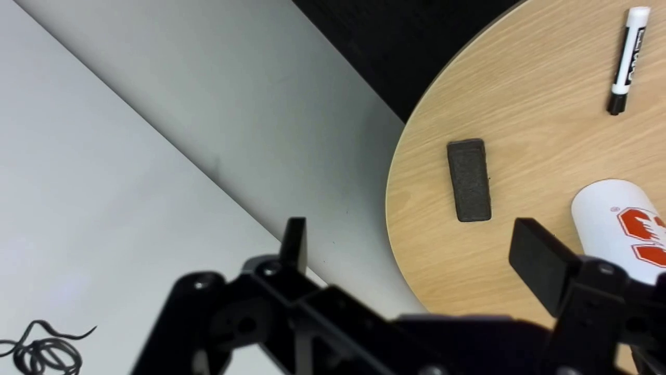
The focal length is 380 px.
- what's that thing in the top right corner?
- It's a white marker with a black cap.
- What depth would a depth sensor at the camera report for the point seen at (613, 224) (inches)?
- 17.8 in
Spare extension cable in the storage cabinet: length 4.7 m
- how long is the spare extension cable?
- 4.7 m
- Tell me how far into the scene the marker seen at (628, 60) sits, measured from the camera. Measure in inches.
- 16.9 in
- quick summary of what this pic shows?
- A wrist camera view of a black gripper over a round wooden table with a few small items on it, next to plain pale surfaces.
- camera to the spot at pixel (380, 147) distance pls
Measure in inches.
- 42.0 in
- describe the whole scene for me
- A round light-wood tabletop sits on the right, holding a dark rectangular block, a black and white marker, and a white rounded object with red graphics. To the left are plain pale grey and white surfaces, with a dark squiggle in the bottom-left corner. The gripper's black fingers come in along the bottom edge.
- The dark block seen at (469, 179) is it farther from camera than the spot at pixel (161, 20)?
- no
